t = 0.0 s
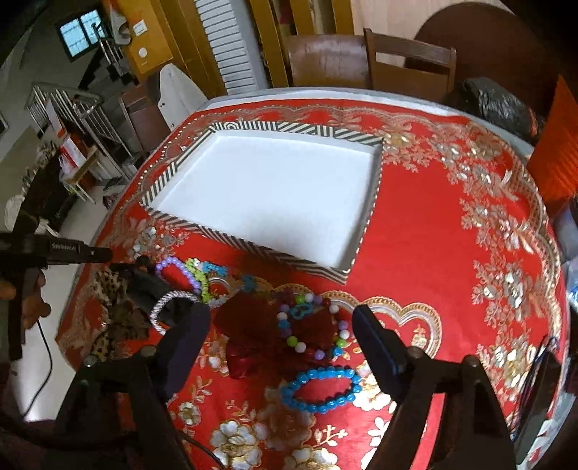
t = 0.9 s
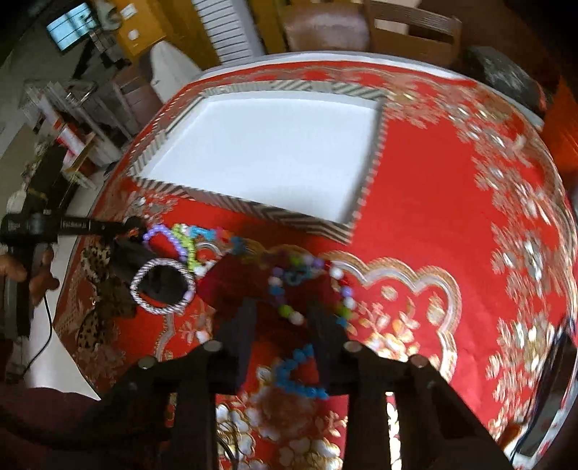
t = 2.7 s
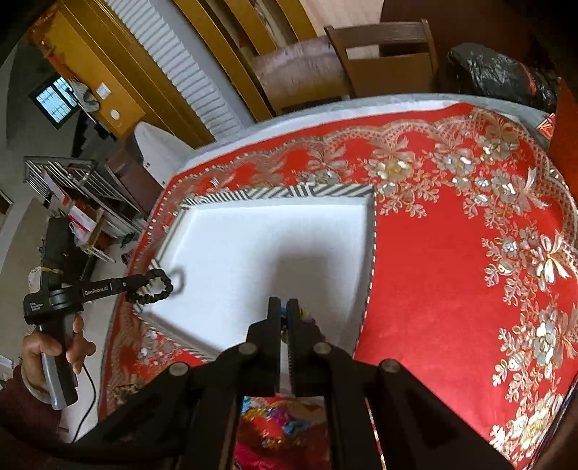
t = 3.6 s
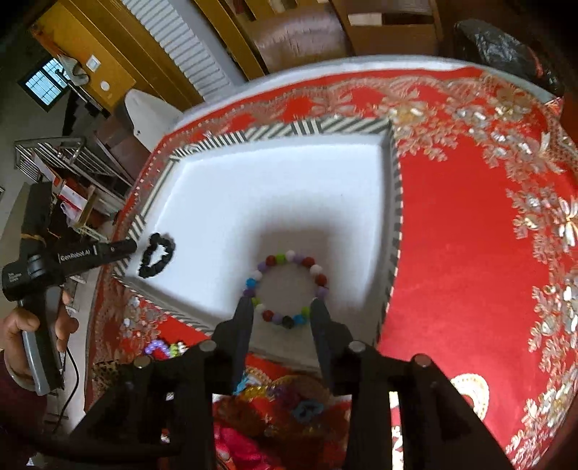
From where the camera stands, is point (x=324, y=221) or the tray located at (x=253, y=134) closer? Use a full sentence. Of the tray located at (x=253, y=134) and point (x=324, y=221), the one nearer the lens is point (x=324, y=221).
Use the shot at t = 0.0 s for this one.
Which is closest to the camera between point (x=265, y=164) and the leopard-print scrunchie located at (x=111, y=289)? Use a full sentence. Comparing how far point (x=265, y=164) and the leopard-print scrunchie located at (x=111, y=289) are from the camera, the nearer is the leopard-print scrunchie located at (x=111, y=289).
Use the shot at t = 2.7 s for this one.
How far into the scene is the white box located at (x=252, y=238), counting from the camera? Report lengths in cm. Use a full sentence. The white box located at (x=252, y=238) lies at roughly 30.8 cm from the camera.
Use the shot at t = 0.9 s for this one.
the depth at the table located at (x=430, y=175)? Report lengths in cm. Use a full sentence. The table located at (x=430, y=175) has a depth from the camera of 19.7 cm.
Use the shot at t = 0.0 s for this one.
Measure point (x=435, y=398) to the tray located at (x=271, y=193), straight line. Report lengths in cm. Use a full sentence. The real-world distance between point (x=435, y=398) and the tray located at (x=271, y=193) is approximately 32.2 cm.
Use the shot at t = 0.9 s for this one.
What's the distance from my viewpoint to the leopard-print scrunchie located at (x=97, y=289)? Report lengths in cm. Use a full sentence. The camera depth at the leopard-print scrunchie located at (x=97, y=289) is 21.7 cm.
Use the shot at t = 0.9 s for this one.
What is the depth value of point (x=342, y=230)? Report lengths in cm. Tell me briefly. The camera depth at point (x=342, y=230) is 16.4 cm.
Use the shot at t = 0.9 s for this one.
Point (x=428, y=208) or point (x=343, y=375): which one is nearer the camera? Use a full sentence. Point (x=428, y=208) and point (x=343, y=375) differ in depth, and the closer of them is point (x=343, y=375).
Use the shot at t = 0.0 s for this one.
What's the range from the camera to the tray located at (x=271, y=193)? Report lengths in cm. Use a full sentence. The tray located at (x=271, y=193) is at a depth of 30.0 cm.
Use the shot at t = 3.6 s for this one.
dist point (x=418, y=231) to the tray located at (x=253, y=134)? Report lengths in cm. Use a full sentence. Measured point to point, point (x=418, y=231) and the tray located at (x=253, y=134) are 21.8 cm apart.
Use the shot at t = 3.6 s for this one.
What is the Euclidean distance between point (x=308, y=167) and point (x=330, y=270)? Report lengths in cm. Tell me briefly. The Euclidean distance from point (x=308, y=167) to point (x=330, y=270) measures 11.9 cm.
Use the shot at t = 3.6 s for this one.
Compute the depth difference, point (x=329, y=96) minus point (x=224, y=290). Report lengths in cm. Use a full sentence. How much farther point (x=329, y=96) is than point (x=224, y=290) from the camera: 7.4 cm.
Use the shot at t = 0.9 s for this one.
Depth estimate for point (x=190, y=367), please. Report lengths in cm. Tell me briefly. The z-distance from the camera to point (x=190, y=367) is 6.8 cm.
